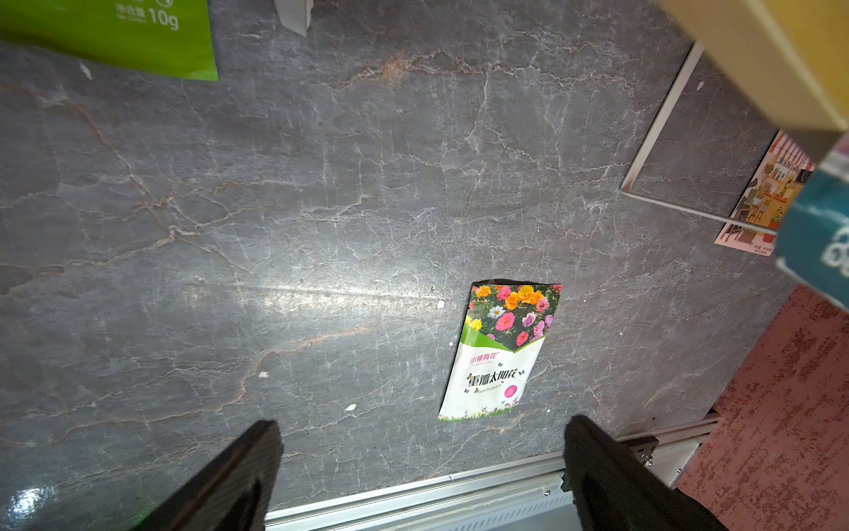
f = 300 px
**Is the seed bag near x=511, y=308 beyond where the jaws end up after a 20cm advance along their pointing direction? Write 1 for yes and 0 for no.**
0

**Right or left: which way to slide the gripper toward the seed bag near x=511, y=308?**
right

